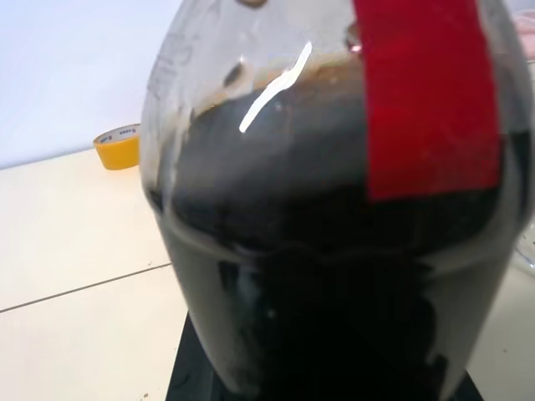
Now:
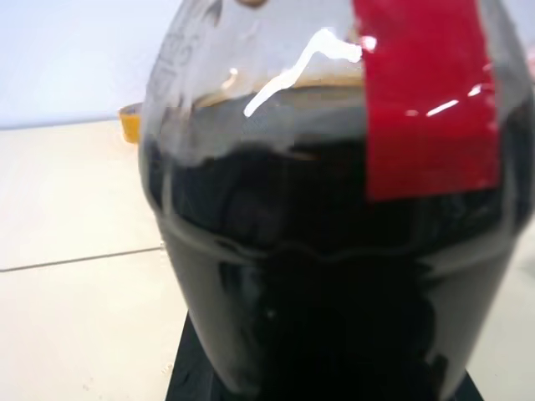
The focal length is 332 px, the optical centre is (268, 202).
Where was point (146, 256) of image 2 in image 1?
[135, 280]
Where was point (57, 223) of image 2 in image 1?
[49, 256]
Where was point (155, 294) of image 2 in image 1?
[144, 318]
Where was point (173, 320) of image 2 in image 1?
[162, 342]
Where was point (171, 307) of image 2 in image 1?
[160, 329]
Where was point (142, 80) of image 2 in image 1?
[126, 104]
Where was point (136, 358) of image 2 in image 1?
[127, 384]
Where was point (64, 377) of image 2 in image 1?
out of view
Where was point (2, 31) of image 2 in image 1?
out of view
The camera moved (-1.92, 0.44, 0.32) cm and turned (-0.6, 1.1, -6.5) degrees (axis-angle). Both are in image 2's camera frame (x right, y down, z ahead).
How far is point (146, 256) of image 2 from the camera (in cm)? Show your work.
In image 1: (135, 280)
Lens distortion: small
Without the rotation = (135, 280) rotated by (0.6, -1.1, 6.5) degrees = (120, 261)
Parallax in x = 120 - 146 = -26 px
Pixels from centre = 120 - 268 = -148 px
Depth = (focal length * move right - pixels from centre * move ahead) / parallax = (332 * (-1.92) - (-148) * 0.32) / (-26) = (-637.44 - (-47.36)) / (-26) = -590.08 / (-26) = 22.7 cm
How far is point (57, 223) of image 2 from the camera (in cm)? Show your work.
In image 1: (49, 256)
Lens distortion: small
Without the rotation = (49, 256) rotated by (0.6, -1.1, 6.5) degrees = (35, 227)
Parallax in x = 35 - 57 = -22 px
Pixels from centre = 35 - 268 = -233 px
Depth = (focal length * move right - pixels from centre * move ahead) / parallax = (332 * (-1.92) - (-233) * 0.32) / (-22) = (-637.44 - (-74.56)) / (-22) = -562.88 / (-22) = 25.6 cm
